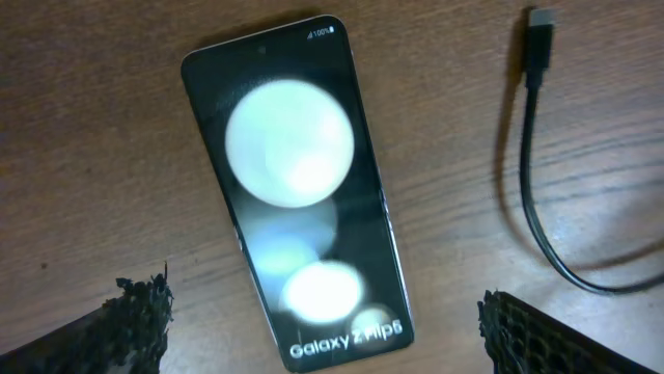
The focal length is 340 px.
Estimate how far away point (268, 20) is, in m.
0.14
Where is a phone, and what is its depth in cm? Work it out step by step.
Position in the image: (296, 197)
Endpoints: (231, 216), (379, 177)
Size in pixels = √((379 − 231)² + (216 − 177)²) = 153 px
True size ≈ 7.0 cm
Depth = focal length × true size / size in pixels = 340 × 7.0 / 153 = 15.6 cm
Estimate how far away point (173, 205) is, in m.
0.16
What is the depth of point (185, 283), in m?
0.17
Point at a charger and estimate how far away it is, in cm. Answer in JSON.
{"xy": [528, 195], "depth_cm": 15.5}
